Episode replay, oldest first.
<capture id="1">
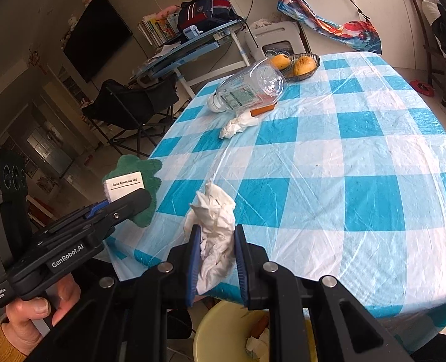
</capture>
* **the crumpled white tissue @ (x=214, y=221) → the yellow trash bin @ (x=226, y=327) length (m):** 0.352
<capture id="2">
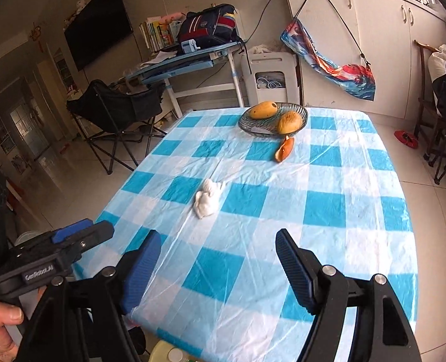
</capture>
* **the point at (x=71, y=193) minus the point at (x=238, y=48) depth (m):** 0.292
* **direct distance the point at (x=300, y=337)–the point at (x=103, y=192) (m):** 1.398
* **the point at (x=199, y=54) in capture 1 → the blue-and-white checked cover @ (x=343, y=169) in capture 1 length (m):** 1.143
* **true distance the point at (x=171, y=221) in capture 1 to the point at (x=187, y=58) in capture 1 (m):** 1.152
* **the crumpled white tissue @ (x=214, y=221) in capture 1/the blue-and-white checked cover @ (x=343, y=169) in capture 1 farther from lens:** blue-and-white checked cover
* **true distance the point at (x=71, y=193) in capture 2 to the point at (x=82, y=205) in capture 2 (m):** 0.375
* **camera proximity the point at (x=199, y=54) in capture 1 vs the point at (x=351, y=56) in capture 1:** point at (x=351, y=56) in capture 1
